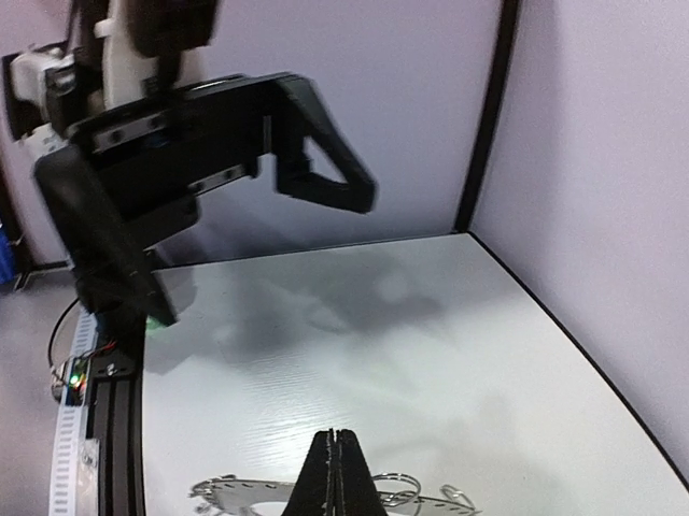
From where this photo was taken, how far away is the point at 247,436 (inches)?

15.9 inches

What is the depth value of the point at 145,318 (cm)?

52.2 centimeters

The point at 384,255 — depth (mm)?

745 millimeters

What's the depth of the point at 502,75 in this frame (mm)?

680 millimeters

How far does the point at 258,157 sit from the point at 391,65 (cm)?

54.4 centimeters

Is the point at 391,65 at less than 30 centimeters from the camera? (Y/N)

N

